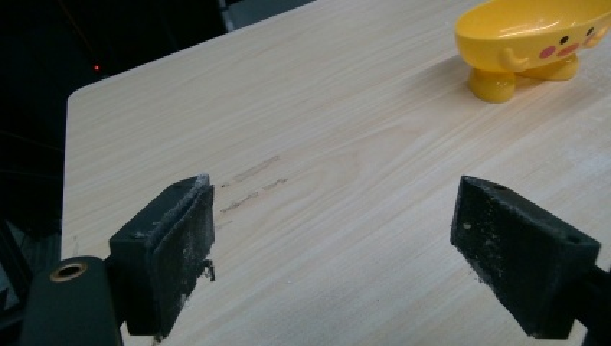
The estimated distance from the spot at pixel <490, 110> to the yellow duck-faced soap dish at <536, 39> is 5.8 cm.
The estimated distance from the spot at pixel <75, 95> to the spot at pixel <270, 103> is 28.3 cm.
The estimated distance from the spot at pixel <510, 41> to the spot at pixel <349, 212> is 16.9 cm.
